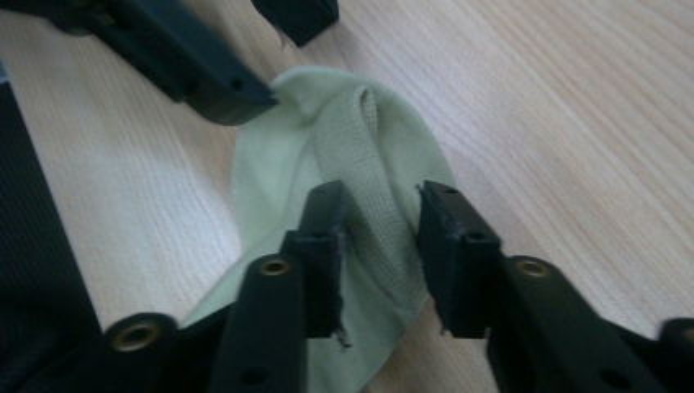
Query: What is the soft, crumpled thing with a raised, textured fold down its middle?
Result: A piece of fabric
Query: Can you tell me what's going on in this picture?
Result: A black robotic gripper is reaching over a piece of pale green fabric lying on a light wood-grain surface. The fabric is crumpled, with a textured fold running down its middle between the gripper's jaws. Another dark mechanical part pokes in from the top, and a dark textured area is visible at the left edge.
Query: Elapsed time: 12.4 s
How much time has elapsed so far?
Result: 12.4 seconds have elapsed.
Query: Work out whether the spot at <388, 374> or the spot at <144, 85> is the more distant one. Reply in plain English.
Result: The spot at <144, 85> is more distant.
Query: how much behind the spot at <572, 303> is the spot at <598, 58>
Reply in plain English.
Result: The gap is 3.2 inches.
Query: Say the depth of the point at pixel <285, 164>. Reply in plain English.
Result: It's about 5.0 inches away.
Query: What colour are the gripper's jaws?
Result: The gripper's jaws are black.
Query: For the spot at <544, 287> and the spot at <629, 84>, whose distance to the camera is larger? Reply in plain English.
Result: The spot at <629, 84> is further.
